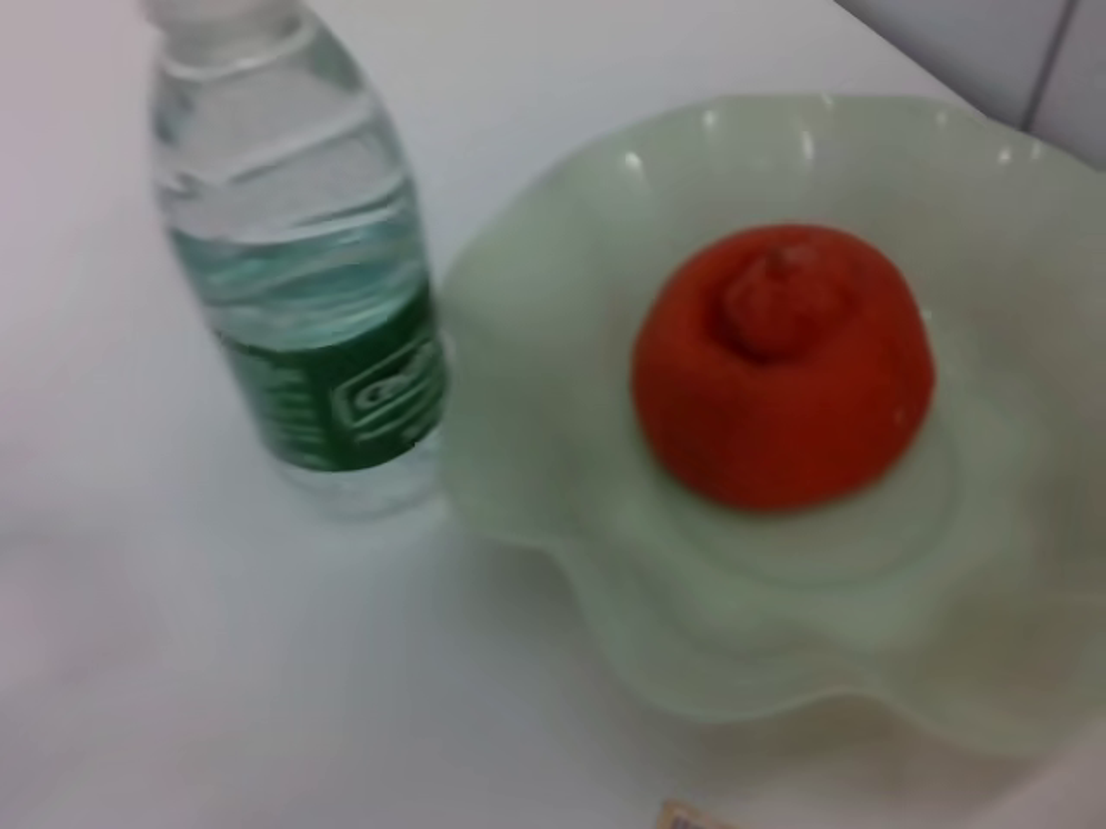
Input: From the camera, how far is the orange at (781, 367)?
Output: Maybe 27.8 centimeters.
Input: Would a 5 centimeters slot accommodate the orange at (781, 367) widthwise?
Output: No.
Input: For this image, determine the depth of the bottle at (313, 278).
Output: Looks like 24.0 centimeters.
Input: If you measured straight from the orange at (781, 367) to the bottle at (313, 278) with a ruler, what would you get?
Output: Roughly 12.3 centimeters in a straight line.
